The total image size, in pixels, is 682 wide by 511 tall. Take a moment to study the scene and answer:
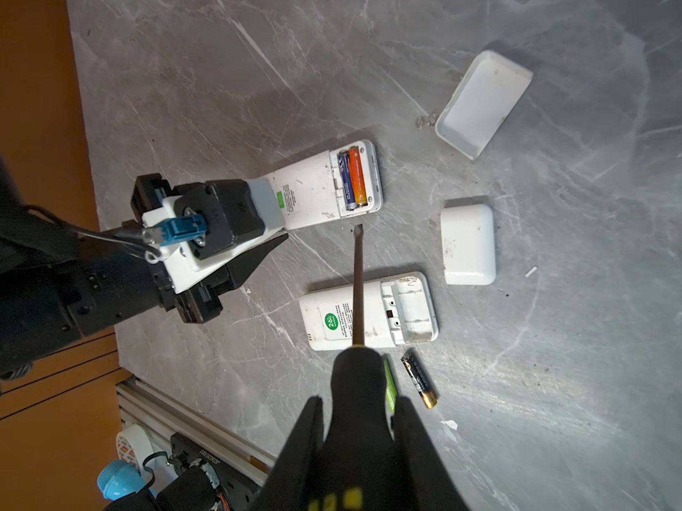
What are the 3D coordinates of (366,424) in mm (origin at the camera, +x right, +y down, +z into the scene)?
(7, 41, 76)

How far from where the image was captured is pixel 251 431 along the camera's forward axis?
1.287ft

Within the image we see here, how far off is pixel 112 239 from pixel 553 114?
28.4cm

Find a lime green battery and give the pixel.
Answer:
[389, 389]

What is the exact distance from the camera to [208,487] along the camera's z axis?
43.3 centimetres

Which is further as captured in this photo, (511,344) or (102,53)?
(102,53)

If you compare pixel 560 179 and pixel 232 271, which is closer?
pixel 560 179

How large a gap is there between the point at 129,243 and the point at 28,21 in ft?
1.892

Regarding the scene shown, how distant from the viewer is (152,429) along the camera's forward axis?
0.565 metres

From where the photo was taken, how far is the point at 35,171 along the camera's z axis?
0.501 metres

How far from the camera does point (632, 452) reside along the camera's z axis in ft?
0.565

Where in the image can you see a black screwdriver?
(358, 288)

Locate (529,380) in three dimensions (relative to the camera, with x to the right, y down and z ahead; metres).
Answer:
(0.134, 0.083, 0.198)

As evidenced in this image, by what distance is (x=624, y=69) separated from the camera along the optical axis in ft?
0.483

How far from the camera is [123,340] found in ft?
1.882

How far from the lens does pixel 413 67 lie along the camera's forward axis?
0.686 ft

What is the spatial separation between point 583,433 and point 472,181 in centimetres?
17.6

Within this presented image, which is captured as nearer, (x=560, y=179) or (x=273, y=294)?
(x=560, y=179)

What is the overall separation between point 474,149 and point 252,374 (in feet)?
1.124
